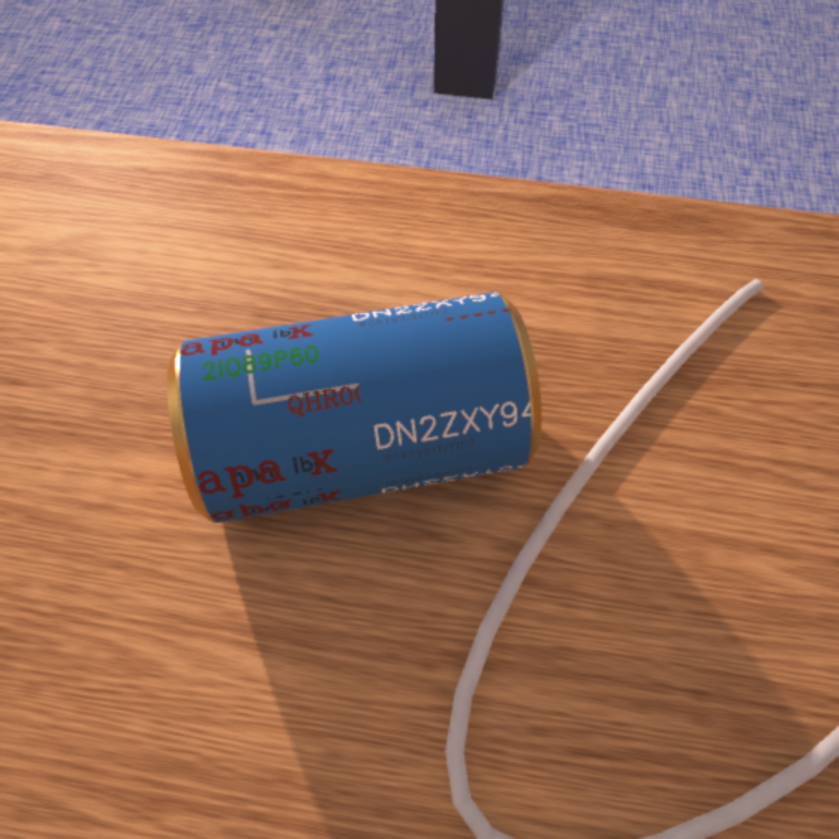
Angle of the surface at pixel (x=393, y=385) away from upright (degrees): 65
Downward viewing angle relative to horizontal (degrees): 58
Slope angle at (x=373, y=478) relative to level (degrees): 85
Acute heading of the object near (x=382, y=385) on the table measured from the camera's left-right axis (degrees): 11
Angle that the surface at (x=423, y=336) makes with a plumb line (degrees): 87
